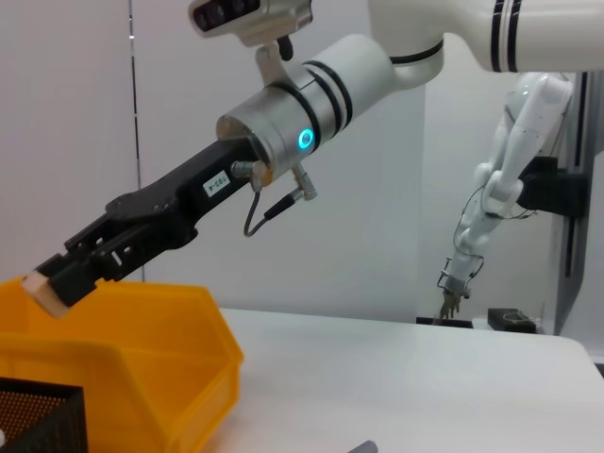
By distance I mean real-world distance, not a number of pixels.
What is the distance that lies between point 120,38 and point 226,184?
0.486m

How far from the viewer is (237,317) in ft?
2.609

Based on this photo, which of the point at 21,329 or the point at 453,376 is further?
the point at 453,376

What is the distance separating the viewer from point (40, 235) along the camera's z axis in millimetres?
865

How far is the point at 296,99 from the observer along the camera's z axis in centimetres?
40.8

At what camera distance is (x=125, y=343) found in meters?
0.523

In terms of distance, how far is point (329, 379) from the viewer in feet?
1.978

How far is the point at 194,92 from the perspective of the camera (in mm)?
797

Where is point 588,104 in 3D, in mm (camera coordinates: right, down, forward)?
(952, -404, 1887)

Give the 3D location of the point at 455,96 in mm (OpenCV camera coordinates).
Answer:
(660, -545, 2389)

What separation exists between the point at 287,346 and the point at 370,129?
302 mm

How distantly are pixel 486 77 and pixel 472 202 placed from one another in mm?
692

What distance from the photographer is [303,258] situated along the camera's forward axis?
81.2cm

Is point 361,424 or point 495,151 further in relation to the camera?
point 495,151

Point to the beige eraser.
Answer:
[42,292]

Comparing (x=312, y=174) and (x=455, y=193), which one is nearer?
(x=312, y=174)

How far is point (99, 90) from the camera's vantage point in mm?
800

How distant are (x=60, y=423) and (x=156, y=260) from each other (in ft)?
1.800
